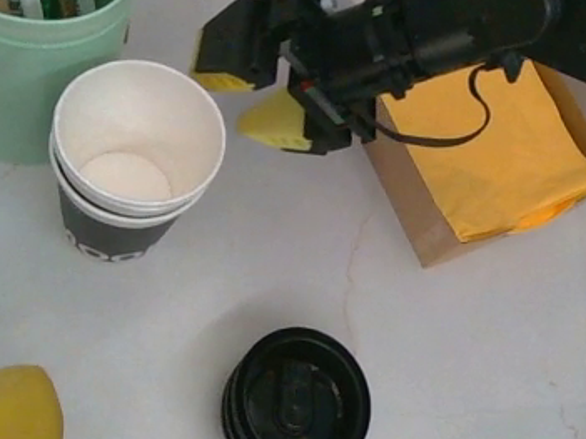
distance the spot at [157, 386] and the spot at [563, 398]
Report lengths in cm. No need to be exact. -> 32cm
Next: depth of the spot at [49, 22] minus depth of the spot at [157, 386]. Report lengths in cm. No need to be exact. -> -10cm
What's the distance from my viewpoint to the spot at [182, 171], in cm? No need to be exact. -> 42cm
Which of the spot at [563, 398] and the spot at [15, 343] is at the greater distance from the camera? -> the spot at [563, 398]
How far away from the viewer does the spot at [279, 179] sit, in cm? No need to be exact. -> 53cm
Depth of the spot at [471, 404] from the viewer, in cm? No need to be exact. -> 50cm
